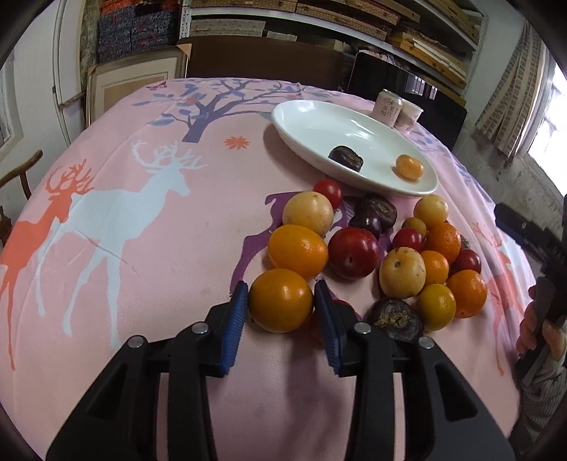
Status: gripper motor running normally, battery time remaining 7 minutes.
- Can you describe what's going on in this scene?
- A black two-fingered gripper is reaching toward a pile of round fruits on a table covered with a pink patterned cloth. A white dish holding a couple of items sits behind the pile, and shelves stand in the background. Another dark gripper-like tool is visible at the right edge.
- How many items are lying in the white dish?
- There are two items in the white dish.
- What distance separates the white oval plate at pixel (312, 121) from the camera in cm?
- about 32.5 centimeters
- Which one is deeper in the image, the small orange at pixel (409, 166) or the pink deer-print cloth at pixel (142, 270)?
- the small orange
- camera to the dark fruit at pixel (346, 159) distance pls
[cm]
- about 21.9 centimeters
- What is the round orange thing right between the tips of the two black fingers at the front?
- It looks like a small orange fruit, such as a mandarin.
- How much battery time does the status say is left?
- 7 minutes
